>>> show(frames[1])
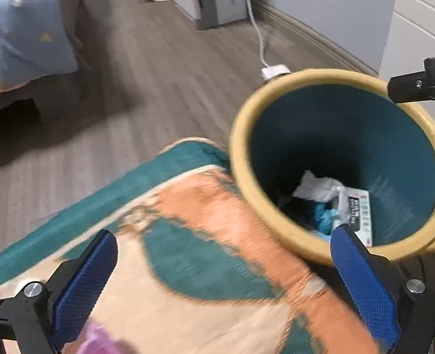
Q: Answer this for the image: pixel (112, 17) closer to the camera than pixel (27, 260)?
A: no
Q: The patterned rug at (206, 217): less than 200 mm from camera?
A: no
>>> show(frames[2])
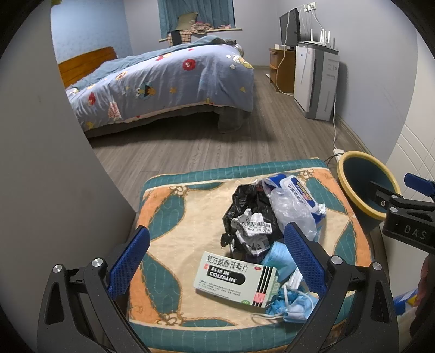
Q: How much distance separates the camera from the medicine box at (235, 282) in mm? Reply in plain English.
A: That's 230 mm.
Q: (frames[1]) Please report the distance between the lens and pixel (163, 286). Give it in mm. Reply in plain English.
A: That's 229 mm.
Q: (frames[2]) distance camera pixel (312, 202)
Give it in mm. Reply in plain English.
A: About 314 mm from the camera.
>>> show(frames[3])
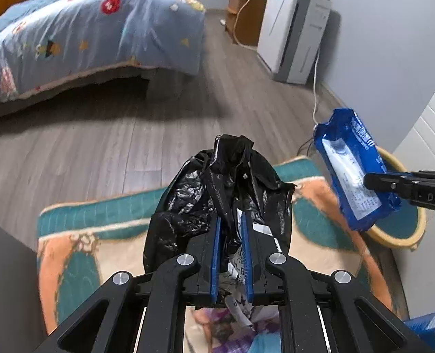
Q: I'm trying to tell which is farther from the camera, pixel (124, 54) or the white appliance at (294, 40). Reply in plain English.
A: I'd go with the white appliance at (294, 40).
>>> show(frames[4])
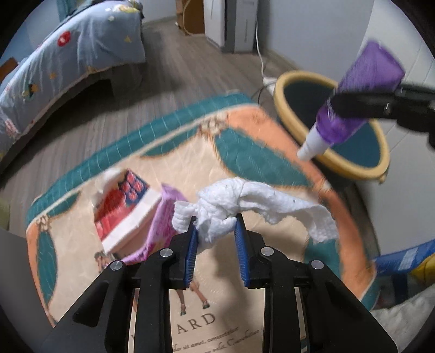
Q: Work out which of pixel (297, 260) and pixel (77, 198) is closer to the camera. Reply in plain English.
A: Closer: pixel (297, 260)
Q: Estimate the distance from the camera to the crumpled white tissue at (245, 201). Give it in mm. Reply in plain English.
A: 112 mm, roughly.
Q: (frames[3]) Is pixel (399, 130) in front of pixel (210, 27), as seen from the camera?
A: yes
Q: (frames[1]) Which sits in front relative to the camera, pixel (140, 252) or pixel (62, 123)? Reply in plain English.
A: Pixel (140, 252) is in front.
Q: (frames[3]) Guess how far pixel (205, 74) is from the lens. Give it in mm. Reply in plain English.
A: I'd estimate 1062 mm.
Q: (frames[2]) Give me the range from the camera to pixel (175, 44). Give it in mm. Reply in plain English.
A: About 2384 mm.
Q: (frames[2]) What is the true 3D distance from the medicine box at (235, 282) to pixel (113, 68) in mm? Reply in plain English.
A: 2097 mm
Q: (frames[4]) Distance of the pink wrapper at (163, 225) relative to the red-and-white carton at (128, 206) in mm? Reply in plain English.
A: I get 53 mm.
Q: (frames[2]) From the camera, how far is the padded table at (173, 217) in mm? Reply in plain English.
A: Maybe 368 mm.
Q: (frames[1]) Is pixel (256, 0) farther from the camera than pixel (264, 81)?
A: yes
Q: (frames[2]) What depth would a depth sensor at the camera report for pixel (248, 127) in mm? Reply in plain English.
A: Roughly 1059 mm from the viewpoint.
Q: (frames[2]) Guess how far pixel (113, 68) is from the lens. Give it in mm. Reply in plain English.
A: Roughly 1266 mm from the viewpoint.
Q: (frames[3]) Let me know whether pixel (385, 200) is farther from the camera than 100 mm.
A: yes
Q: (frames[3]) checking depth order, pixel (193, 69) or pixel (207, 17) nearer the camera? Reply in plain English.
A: Pixel (193, 69) is closer to the camera.
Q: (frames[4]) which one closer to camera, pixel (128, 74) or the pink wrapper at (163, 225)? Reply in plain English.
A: The pink wrapper at (163, 225) is closer.
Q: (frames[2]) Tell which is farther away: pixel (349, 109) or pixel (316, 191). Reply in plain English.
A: Pixel (349, 109) is farther.
